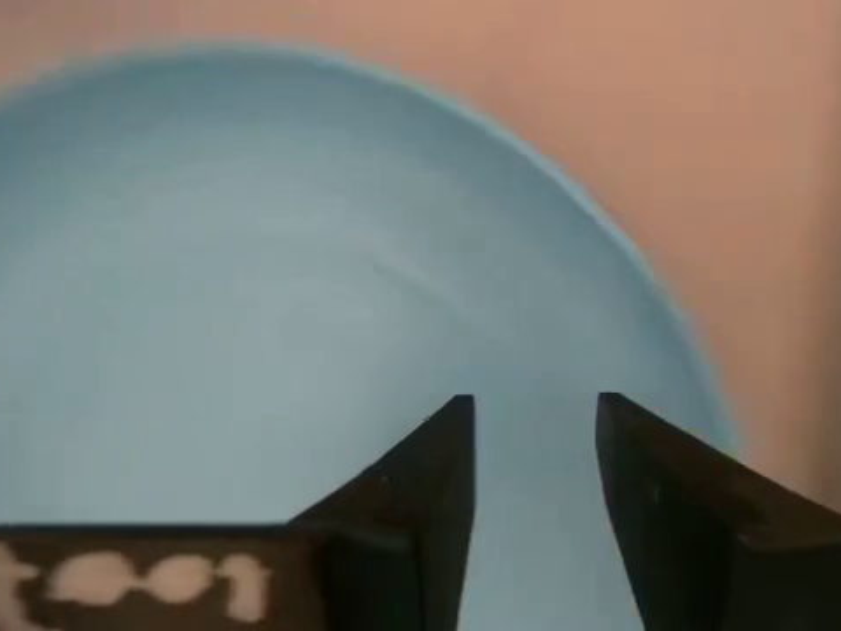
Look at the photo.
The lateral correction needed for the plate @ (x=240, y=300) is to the left.
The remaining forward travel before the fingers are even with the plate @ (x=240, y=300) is 0.059 meters.
